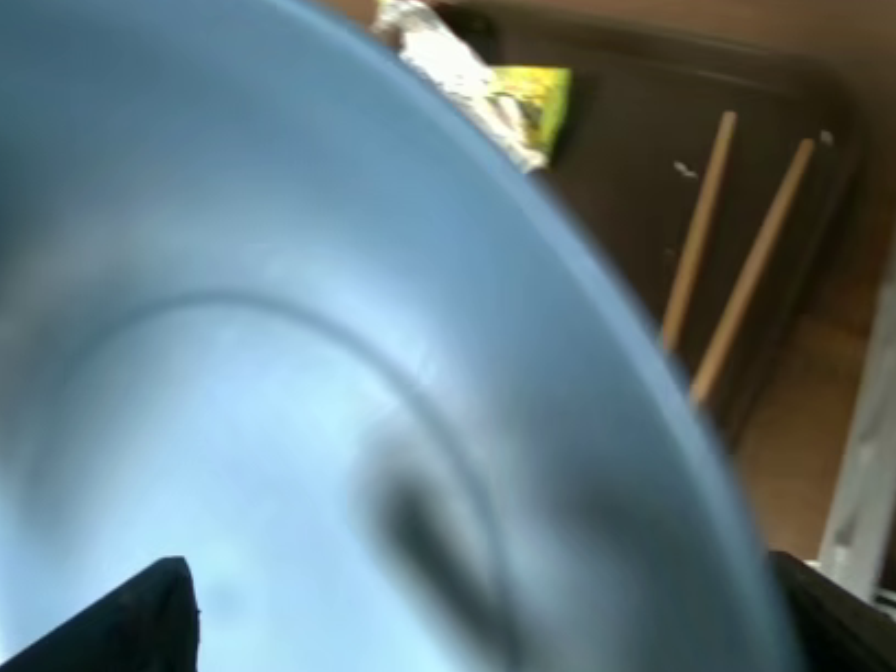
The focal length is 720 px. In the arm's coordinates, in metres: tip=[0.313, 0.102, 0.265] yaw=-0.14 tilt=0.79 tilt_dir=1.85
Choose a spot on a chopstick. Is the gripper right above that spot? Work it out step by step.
Chopstick: at (730, 323)
Where the gripper would land: (698, 578)
Gap right in the image ≈ 0.023 m
Gap up in the image ≈ 0.121 m
Image right, in the arm's axes = (cos(yaw), sin(yaw)) = (cos(-0.14), sin(-0.14)) = (0.990, -0.140)
Image up, in the arm's axes = (-sin(yaw), cos(yaw)) = (0.140, 0.990)
Move = gap right × image right + gap up × image up = 0.023 × (0.990, -0.140) + 0.121 × (0.140, 0.990) = (0.040, 0.117) m
Goal = tip + move = (0.313, 0.102) + (0.040, 0.117) = (0.353, 0.219) m
Length of the move = √(0.040² + 0.117²) = 0.124 m
Lined up (within 0.02 m)? 0.124 ≥ 0.02, so no
